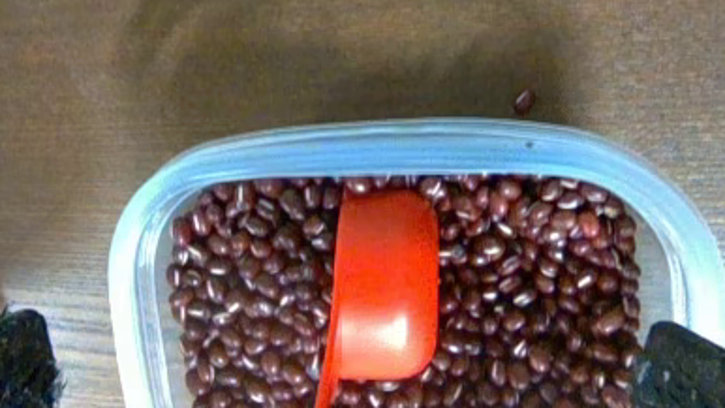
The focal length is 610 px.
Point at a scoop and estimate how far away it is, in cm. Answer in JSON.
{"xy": [387, 235], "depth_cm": 16.2}
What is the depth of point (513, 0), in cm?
20.8
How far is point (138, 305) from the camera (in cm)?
17.6
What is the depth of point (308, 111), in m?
0.232
